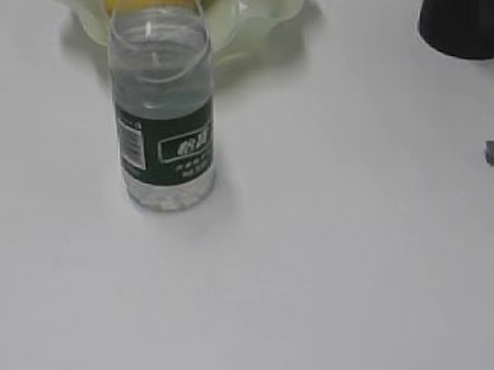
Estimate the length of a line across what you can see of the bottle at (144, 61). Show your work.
Physical span ≈ 5.6 cm
Edge pixels: (108, 62), (211, 61)
Apparent span = sqrt((211 - 108)^2 + (62 - 61)^2) = 103 px
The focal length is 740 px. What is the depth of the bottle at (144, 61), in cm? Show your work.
Depth = focal length * physical span / apparent span = 740 * 5.6 / 103 = 40.2 cm
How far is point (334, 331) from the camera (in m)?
0.414
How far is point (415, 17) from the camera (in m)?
0.613
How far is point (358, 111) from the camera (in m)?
0.537
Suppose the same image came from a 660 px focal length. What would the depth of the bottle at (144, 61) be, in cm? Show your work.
Depth = focal length * physical span / apparent span = 660 * 5.6 / 103 = 35.9 cm
